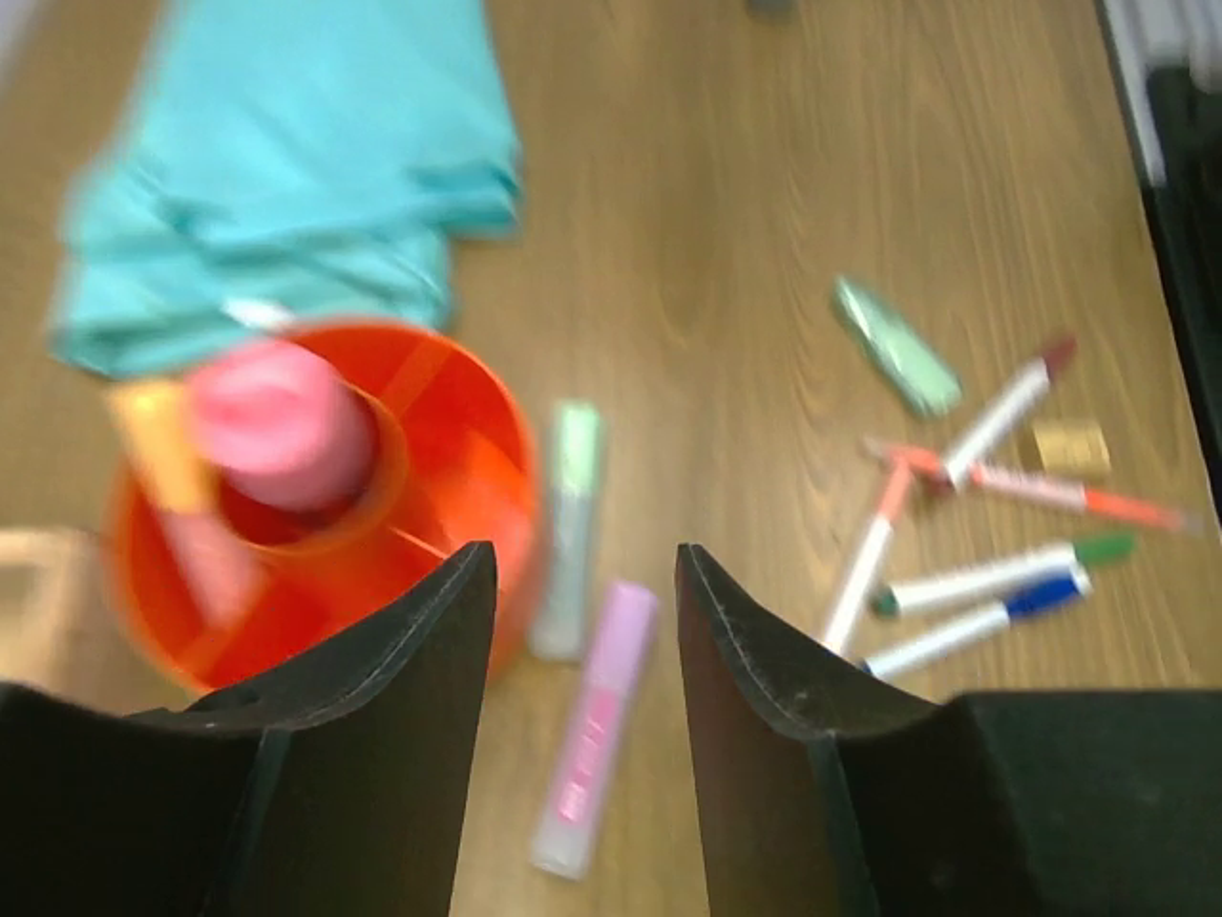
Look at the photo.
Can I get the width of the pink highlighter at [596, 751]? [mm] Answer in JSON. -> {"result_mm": 23}
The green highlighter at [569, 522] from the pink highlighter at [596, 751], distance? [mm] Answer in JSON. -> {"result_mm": 98}
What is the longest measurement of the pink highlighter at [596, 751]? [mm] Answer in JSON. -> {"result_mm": 120}
